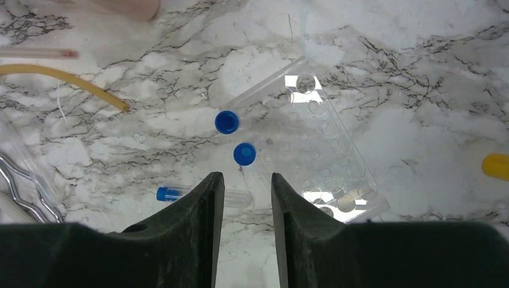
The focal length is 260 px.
[request] If a divider were set up midway between the curved tan rubber tube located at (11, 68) and the blue cap located at (244, 152), which compartment would the blue cap located at (244, 152) end up in, from the camera's view: left or right?
[reply] right
[request] Scanning this photo from top to bottom, which do you reach first, the curved tan rubber tube or the blue cap located at (244, 152)?
[reply] the curved tan rubber tube
[request] When painting this scene from back to front, would the curved tan rubber tube be painted after the blue cap located at (244, 152)?
[reply] no
[request] Seen from the camera, is the motion left or right when the hand shifts sideways from where the curved tan rubber tube is to where the blue cap located at (244, 152) is?
[reply] right
[request] If you convert top-origin pixel y to y-up coordinates using y' = height - y, which has the larger y', the curved tan rubber tube or the blue cap located at (244, 152)?
[reply] the curved tan rubber tube
[request] In a depth image where larger numbers mean farther from the camera, which would have the larger value, the blue cap located at (244, 152) or the curved tan rubber tube?
[reply] the curved tan rubber tube
